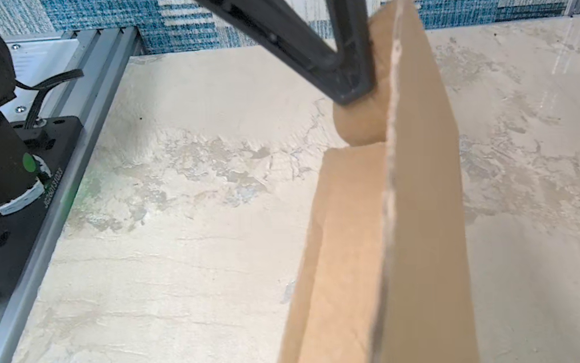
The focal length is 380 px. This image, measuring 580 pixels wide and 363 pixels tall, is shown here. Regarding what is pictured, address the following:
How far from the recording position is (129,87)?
0.508m

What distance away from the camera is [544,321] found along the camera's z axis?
0.230 metres

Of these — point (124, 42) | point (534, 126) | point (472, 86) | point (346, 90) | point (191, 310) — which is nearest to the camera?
point (346, 90)

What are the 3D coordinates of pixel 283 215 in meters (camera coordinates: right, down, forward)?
(-0.002, 0.027, 0.334)

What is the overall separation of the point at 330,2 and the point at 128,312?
0.828 feet

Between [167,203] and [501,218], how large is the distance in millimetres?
287

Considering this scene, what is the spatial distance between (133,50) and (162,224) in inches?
13.64

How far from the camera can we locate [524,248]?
27.1 centimetres

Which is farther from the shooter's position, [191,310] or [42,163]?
[42,163]

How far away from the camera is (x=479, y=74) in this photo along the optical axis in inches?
17.74

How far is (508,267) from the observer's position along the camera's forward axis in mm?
263

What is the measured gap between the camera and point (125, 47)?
586 mm

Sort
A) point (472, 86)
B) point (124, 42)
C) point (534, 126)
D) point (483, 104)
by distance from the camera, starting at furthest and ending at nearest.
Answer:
point (124, 42)
point (472, 86)
point (483, 104)
point (534, 126)

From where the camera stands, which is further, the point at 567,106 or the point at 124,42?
the point at 124,42

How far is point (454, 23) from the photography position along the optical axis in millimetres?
632

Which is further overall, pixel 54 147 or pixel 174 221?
pixel 54 147

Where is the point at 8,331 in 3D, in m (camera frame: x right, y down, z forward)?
(-0.180, 0.095, 0.300)

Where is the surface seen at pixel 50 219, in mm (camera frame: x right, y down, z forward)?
(-190, 31, 370)

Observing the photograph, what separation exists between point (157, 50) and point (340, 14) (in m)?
0.585

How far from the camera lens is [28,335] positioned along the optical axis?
29.4cm

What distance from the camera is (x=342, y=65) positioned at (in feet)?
0.416

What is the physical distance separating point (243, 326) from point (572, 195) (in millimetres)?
294

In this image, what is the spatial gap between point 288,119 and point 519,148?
243 mm
